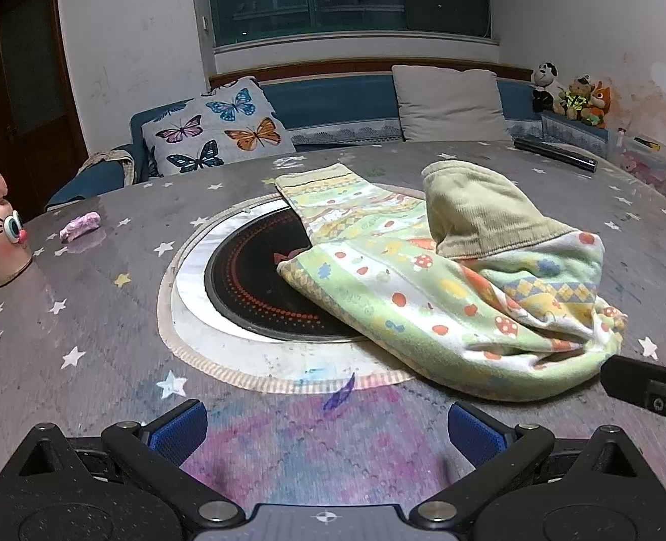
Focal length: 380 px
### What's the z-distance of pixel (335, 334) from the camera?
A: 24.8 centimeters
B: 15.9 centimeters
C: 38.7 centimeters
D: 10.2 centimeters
A

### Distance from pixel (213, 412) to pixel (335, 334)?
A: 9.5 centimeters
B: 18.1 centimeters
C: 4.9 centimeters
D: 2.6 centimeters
A

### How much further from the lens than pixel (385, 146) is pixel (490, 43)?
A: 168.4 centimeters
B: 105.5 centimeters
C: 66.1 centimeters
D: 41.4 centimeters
A

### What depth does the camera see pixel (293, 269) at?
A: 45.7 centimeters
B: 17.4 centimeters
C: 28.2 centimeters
C

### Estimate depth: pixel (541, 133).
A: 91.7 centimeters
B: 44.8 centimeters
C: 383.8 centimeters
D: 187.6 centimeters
D

